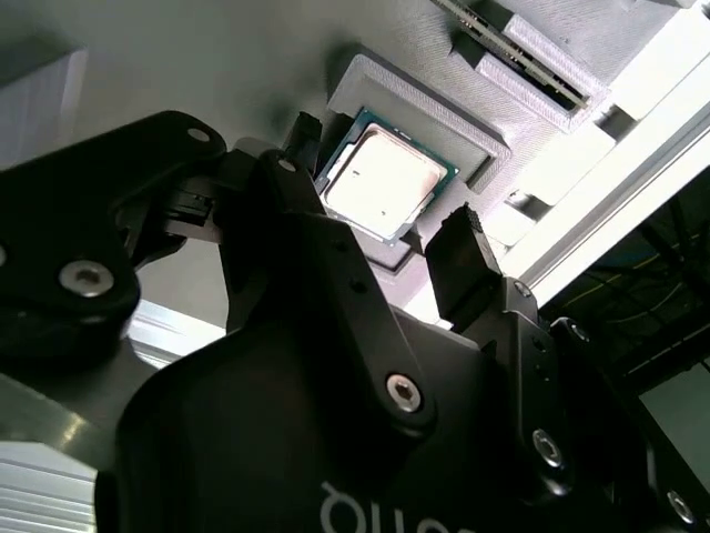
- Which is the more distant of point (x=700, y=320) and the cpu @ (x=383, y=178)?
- Point (x=700, y=320).
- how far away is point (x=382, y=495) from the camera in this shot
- 6.2 cm.
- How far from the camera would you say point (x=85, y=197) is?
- 7.4 cm.
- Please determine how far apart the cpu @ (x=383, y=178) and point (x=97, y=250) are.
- 9.2 cm.
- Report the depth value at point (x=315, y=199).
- 10.7 cm.
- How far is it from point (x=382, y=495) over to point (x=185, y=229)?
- 7.6 cm.
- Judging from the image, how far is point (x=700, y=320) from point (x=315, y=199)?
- 158.3 cm.
